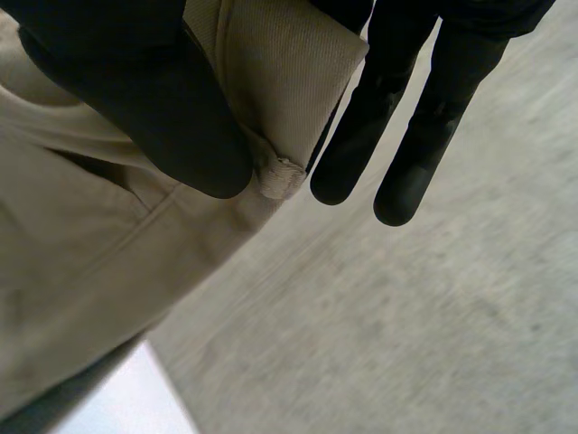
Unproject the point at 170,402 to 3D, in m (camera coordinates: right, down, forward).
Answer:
(-0.226, 0.368, 0.689)

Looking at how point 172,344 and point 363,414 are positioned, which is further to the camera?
point 172,344

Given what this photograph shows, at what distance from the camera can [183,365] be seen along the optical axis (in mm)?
737

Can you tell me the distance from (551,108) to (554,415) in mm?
535

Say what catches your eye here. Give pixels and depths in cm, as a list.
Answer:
- trousers [99, 245]: 14.4 cm

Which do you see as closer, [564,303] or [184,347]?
[564,303]

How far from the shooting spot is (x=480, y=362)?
592 mm

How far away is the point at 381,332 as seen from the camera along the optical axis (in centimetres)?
64.8

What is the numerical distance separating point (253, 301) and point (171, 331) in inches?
7.80

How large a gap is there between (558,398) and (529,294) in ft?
0.520

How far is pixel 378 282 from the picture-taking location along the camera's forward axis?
0.673 metres

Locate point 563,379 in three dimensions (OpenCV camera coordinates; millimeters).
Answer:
(436, 260, 555)

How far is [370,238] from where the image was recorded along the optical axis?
70.1 cm

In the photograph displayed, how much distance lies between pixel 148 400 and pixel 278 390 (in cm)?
23.8

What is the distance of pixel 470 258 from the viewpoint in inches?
25.19

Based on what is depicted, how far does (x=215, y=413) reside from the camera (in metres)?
0.692

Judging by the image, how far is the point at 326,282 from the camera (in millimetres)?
701
